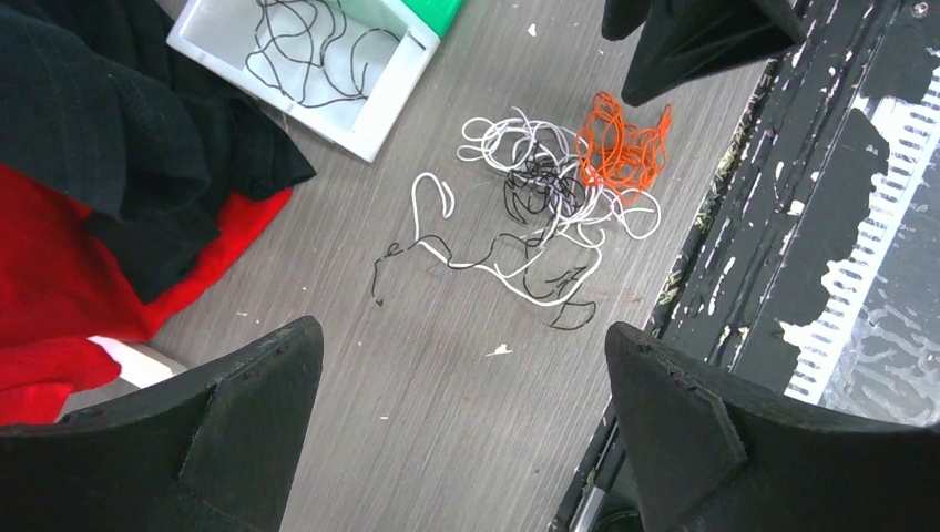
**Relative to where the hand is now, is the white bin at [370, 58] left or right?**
The white bin at [370, 58]? left.

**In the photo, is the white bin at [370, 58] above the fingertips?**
Yes.

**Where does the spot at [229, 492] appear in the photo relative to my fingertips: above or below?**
In the photo, the spot at [229, 492] is below the fingertips.

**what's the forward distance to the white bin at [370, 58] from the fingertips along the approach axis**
34.1 centimetres ahead.

